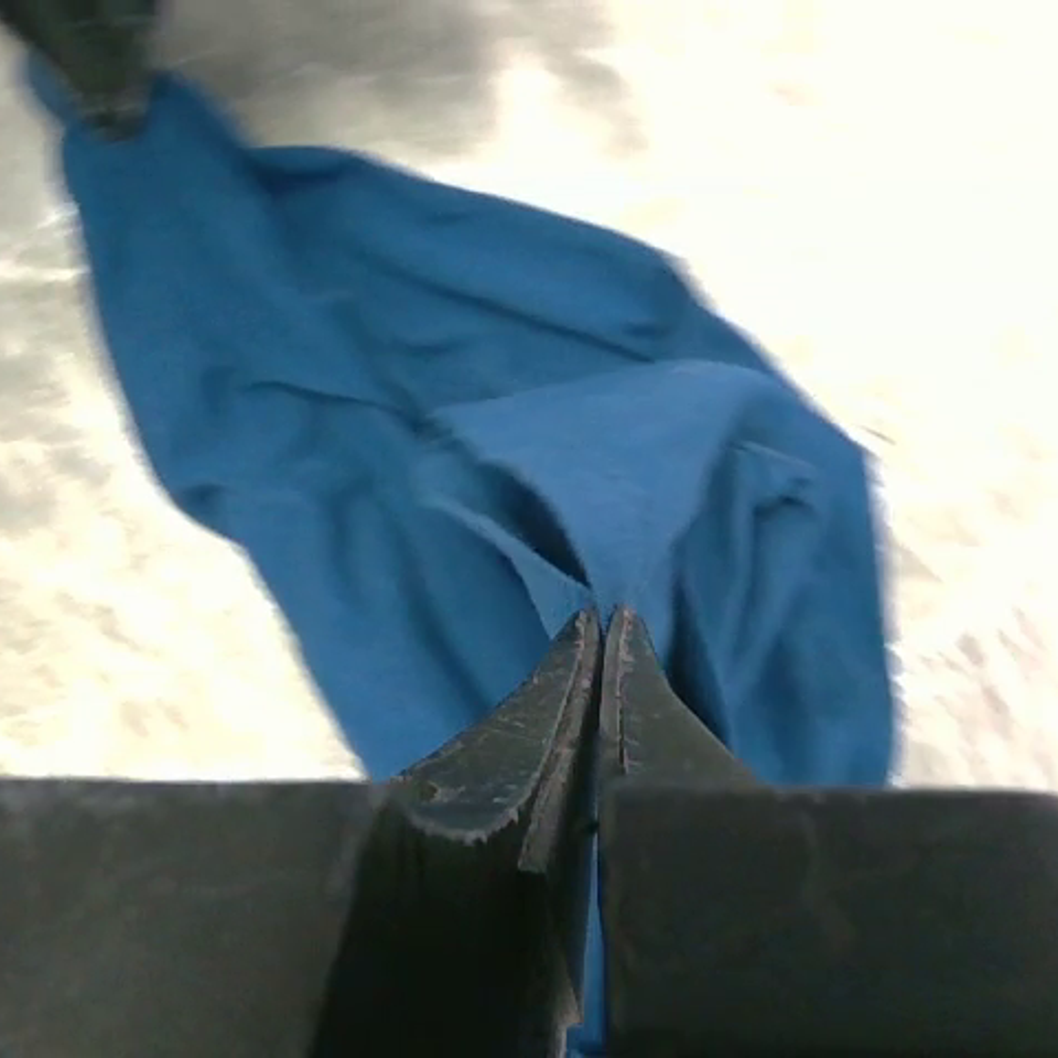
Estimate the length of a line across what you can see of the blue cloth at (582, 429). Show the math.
Real span ≈ 27.2 cm
Endpoints: (135, 421), (843, 435)
Span in pixels = √((843 - 135)² + (435 - 421)²) = 708 px
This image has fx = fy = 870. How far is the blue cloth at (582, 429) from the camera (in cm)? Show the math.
Depth = focal length · real span / span in pixels = 870 · 27.2 / 708 = 33.4 cm
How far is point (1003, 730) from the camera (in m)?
0.40
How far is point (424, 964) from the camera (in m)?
0.04
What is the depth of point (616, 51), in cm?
35.0
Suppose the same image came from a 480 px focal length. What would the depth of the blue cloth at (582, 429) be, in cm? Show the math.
Depth = focal length · real span / span in pixels = 480 · 27.2 / 708 = 18.4 cm
